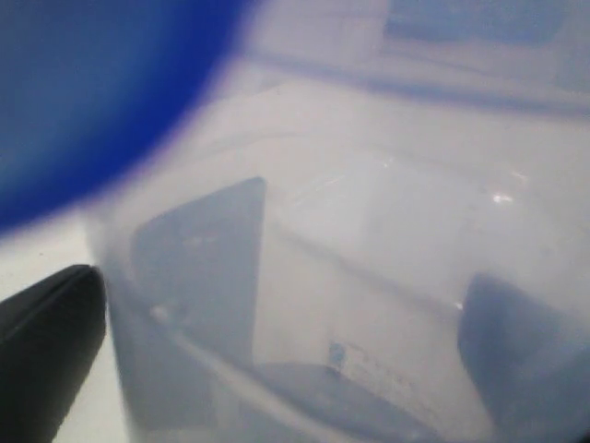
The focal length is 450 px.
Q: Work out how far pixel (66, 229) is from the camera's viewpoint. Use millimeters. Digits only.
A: 282
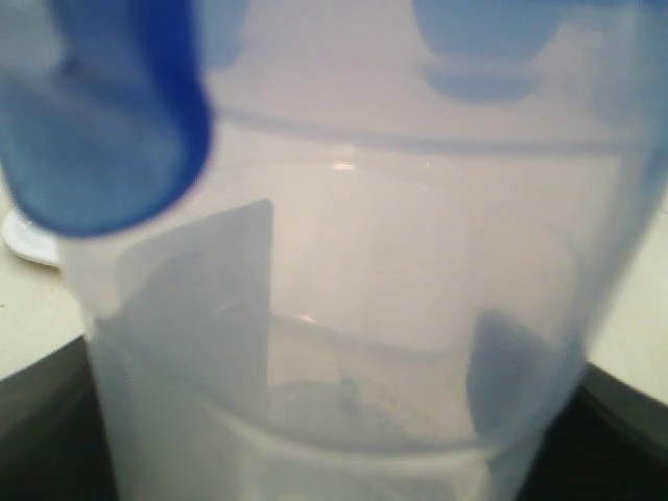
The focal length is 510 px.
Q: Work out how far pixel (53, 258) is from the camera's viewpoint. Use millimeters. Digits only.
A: 271
